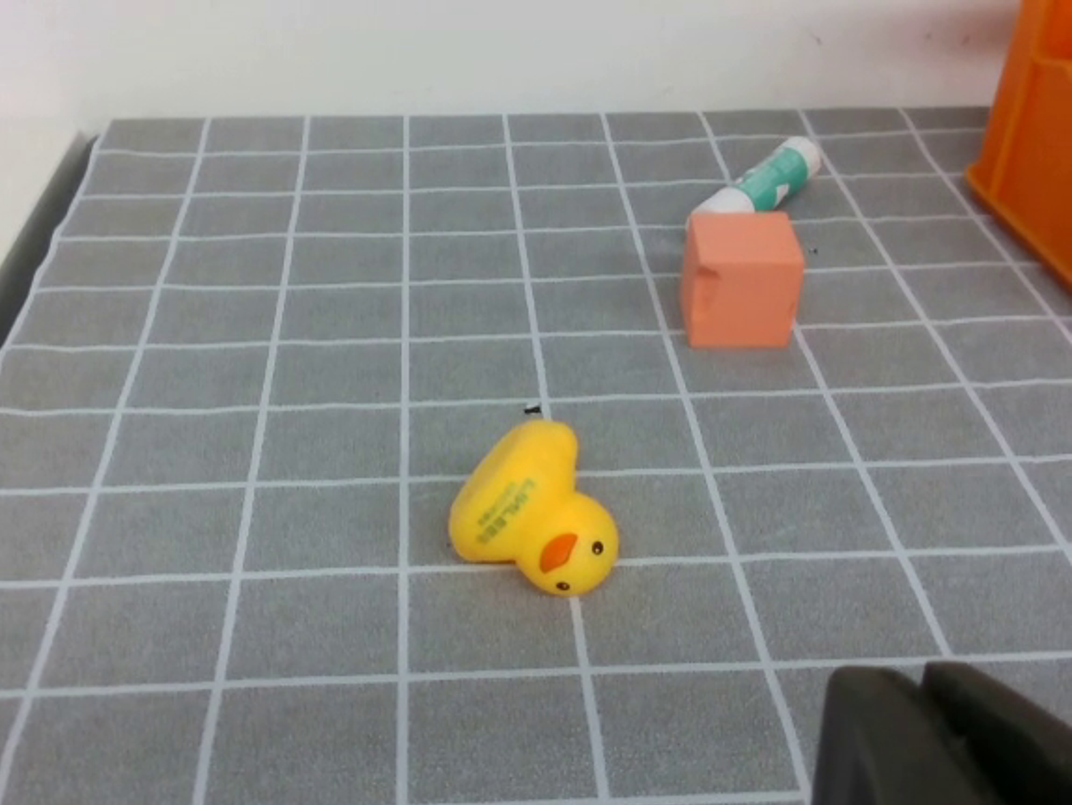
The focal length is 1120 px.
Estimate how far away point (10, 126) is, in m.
0.60
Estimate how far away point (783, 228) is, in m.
0.43
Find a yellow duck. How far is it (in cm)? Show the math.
Pixel: (518, 512)
Endpoints: (471, 475), (618, 532)
Size in pixels = √((618 - 471)² + (532 - 475)²) = 158 px
True size ≈ 4.5 cm
Distance from the camera = focal length × true size / size in pixels = 1120 × 4.5 / 158 = 31.9 cm
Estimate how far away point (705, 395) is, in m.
0.41
